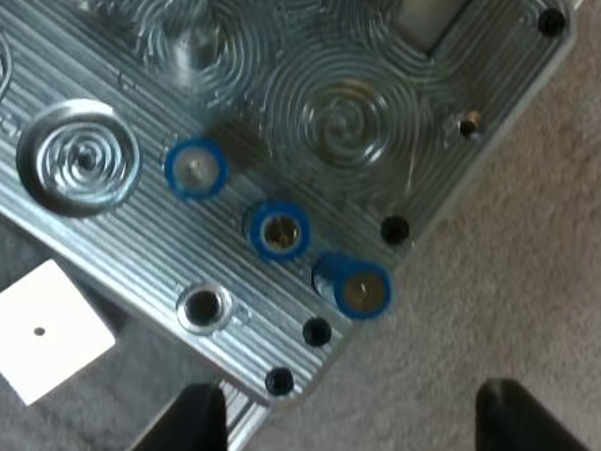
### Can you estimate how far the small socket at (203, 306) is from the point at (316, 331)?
About 4.1 centimeters.

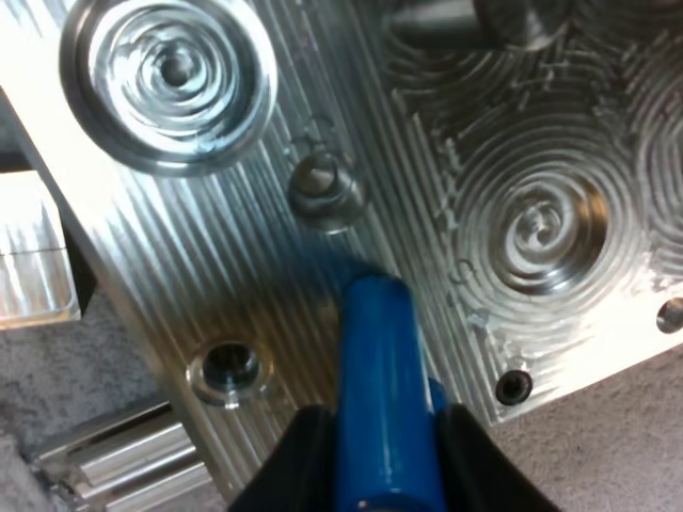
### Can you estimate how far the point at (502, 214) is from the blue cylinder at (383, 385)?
About 6.6 centimeters.

